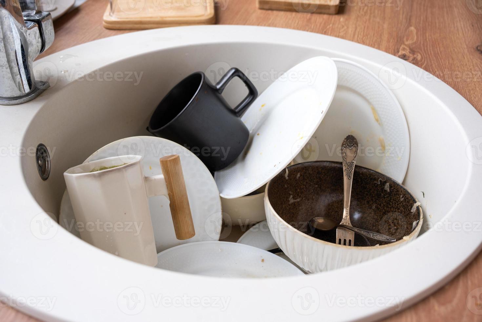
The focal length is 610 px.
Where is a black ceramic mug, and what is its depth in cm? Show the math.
Pixel: (204, 118)
Edges: (159, 103), (249, 133)
Size in pixels = √((249 - 159)² + (133 - 103)²) = 95 px
Physical size ≈ 10.2 cm
Distance = focal length · physical size / size in pixels = 610 · 10.2 / 95 = 65.5 cm
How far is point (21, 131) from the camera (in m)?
0.569
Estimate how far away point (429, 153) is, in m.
0.621
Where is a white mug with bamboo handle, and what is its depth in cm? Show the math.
Pixel: (126, 204)
Edges: (68, 193), (190, 215)
Size in pixels = √((190 - 68)² + (215 - 193)²) = 124 px
Physical size ≈ 11.2 cm
Distance = focal length · physical size / size in pixels = 610 · 11.2 / 124 = 55.1 cm
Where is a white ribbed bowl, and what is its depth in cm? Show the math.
Pixel: (322, 248)
Edges: (272, 237), (414, 238)
Size in pixels = √((414 - 272)² + (238 - 237)²) = 142 px
Physical size ≈ 12.8 cm
Distance = focal length · physical size / size in pixels = 610 · 12.8 / 142 = 55.0 cm
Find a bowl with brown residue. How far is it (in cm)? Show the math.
Pixel: (328, 201)
Edges: (264, 209), (422, 216)
Size in pixels = √((422 - 264)² + (216 - 209)²) = 158 px
Physical size ≈ 16.6 cm
Distance = focal length · physical size / size in pixels = 610 · 16.6 / 158 = 64.1 cm
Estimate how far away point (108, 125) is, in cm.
68.5
